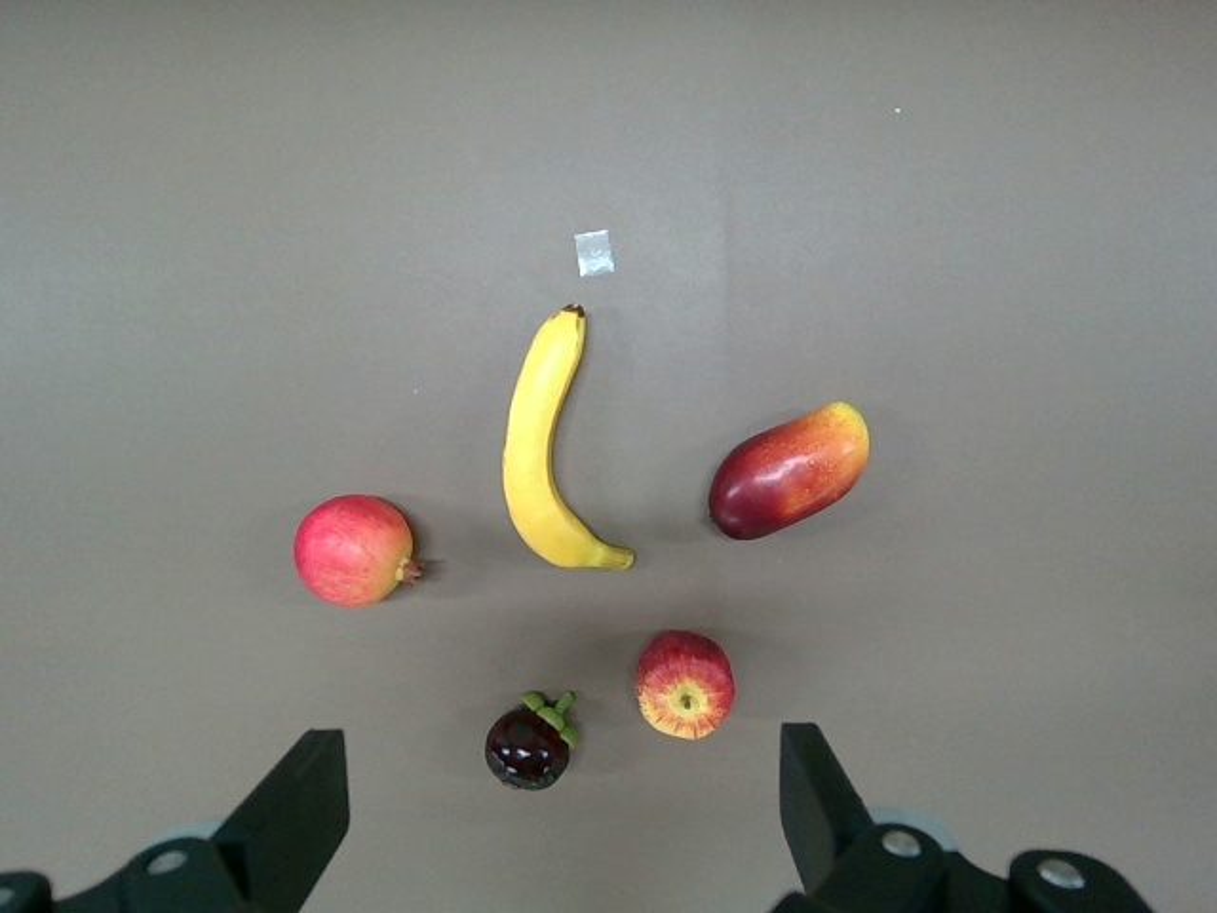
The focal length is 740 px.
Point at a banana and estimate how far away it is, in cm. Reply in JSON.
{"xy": [552, 531], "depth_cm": 51.3}
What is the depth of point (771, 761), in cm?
56.4
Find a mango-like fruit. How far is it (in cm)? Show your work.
Location: (792, 470)
Edges: (709, 508), (867, 438)
Apparent size = √((867 - 709)² + (508 - 438)²) = 173 px
Real size ≈ 11.4 cm
Depth = focal length · real size / apparent size = 740 · 11.4 / 173 = 48.8 cm
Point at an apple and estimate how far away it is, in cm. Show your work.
Location: (681, 683)
Edges: (676, 737), (693, 633)
Apparent size = √((693 - 676)² + (737 - 633)²) = 105 px
Real size ≈ 7.1 cm
Depth = focal length · real size / apparent size = 740 · 7.1 / 105 = 50.0 cm
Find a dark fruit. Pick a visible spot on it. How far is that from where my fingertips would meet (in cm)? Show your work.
Where the fingertips would meet: pixel (568, 743), depth ≈ 16.4 cm
Dark fruit: pixel (529, 740), depth ≈ 51.6 cm
Ahead = object depth - fingertip depth = 51.6 - 16.4 = 35.2 cm
Right of the fingertips ≈ -4.9 cm
Down from the fingertips ≈ 13.1 cm
Straight-line distance = √(ahead² + right² + down²) = √(35.2² + (-4.9)² + 13.1²) = 37.9 cm
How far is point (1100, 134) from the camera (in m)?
0.495
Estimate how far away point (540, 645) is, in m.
0.559
